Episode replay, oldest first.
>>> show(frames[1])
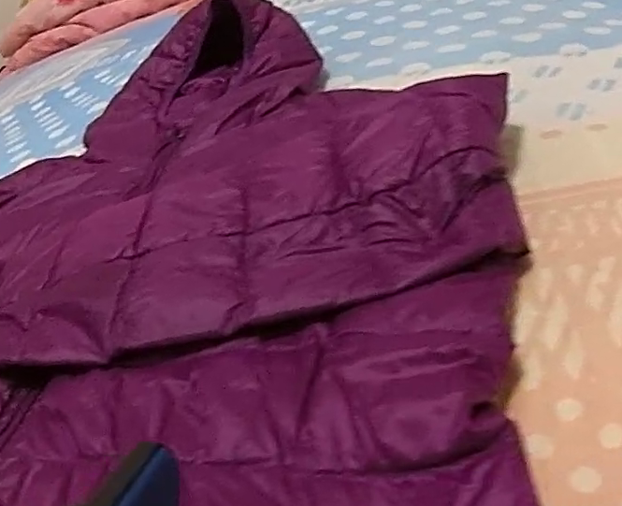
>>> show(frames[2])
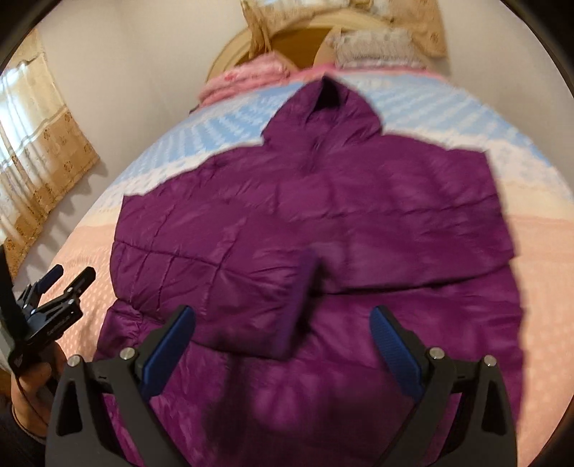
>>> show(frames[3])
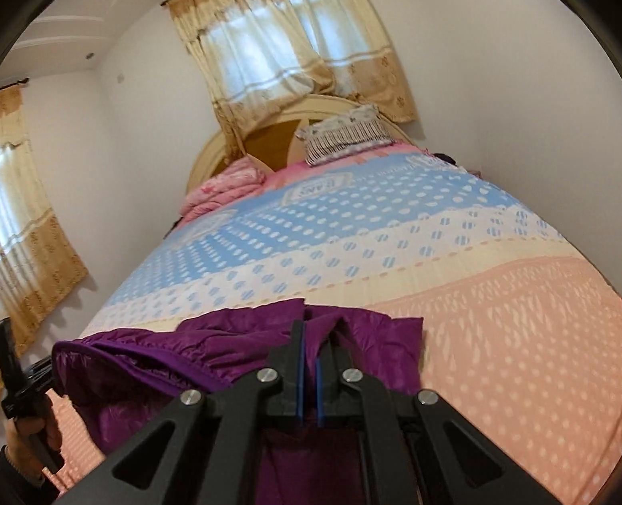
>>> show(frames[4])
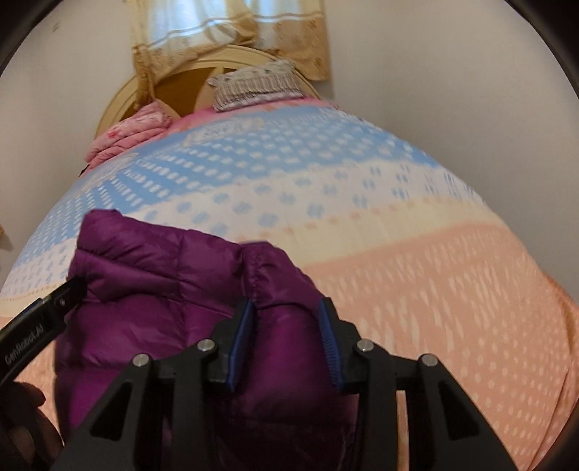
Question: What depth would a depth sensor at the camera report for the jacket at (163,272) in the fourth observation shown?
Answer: 0.100 meters

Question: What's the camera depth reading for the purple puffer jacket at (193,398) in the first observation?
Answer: 0.211 meters

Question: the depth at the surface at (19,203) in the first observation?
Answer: 0.427 meters

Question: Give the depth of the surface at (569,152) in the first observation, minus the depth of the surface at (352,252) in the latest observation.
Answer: 0.059 meters

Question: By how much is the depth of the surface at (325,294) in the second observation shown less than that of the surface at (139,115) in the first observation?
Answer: 0.356 meters

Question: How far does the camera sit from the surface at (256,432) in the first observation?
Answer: 0.192 meters

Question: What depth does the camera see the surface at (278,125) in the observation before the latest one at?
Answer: 1.600 meters

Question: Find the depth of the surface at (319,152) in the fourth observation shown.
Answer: 0.470 meters

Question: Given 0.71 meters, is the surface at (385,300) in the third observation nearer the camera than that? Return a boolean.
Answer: True

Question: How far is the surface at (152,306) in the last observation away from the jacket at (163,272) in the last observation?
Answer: 0.020 meters

